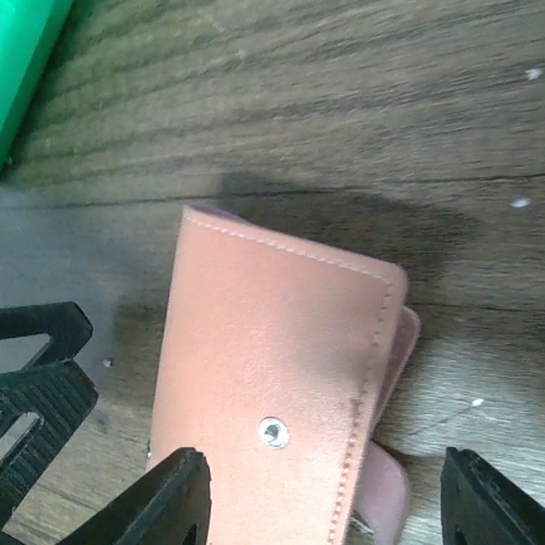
Q: In the direction the fingers point, how far is the small metal snap stud at x=274, y=433 ahead of the jaws?
A: Roughly 0.032 metres.
Q: How far are the tips of the gripper jaws from the card holder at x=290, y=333?
A: Around 0.039 metres, I'd say.
Q: Identify whether the small metal snap stud at x=274, y=433 is left or right of the gripper in the image.
A: Looks like left.
